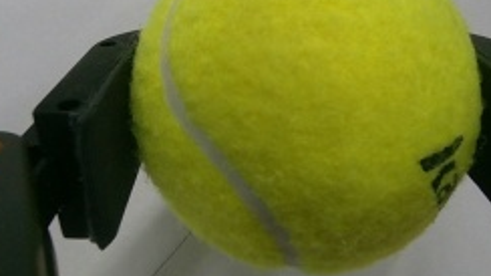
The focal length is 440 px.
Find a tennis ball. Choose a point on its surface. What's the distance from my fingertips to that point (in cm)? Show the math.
Where the fingertips would meet: pixel (286, 79), depth ≈ 10.8 cm
Tennis ball: pixel (306, 89), depth ≈ 5.3 cm
Forward = object depth − fingertip depth = 5.3 − 10.8 = -5.5 cm
Right of the fingertips ≈ 0.0 cm
Down from the fingertips ≈ 0.4 cm
Distance = √(forward² + right² + down²) = √((-5.5)² + 0.0² + 0.4²) = 5.5 cm
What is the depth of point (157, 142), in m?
0.064
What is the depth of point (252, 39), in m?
0.055
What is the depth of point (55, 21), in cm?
15.9
